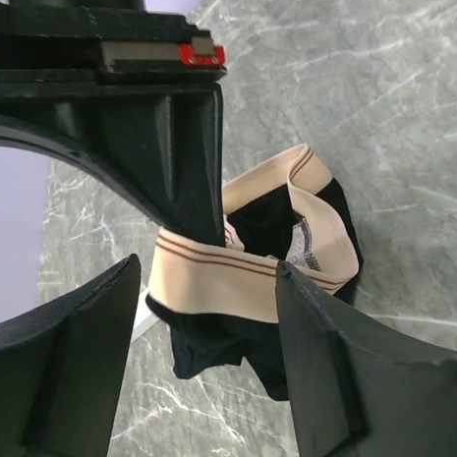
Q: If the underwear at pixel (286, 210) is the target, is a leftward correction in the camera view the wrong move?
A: yes
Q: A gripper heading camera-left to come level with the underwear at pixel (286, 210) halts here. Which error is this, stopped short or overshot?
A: overshot
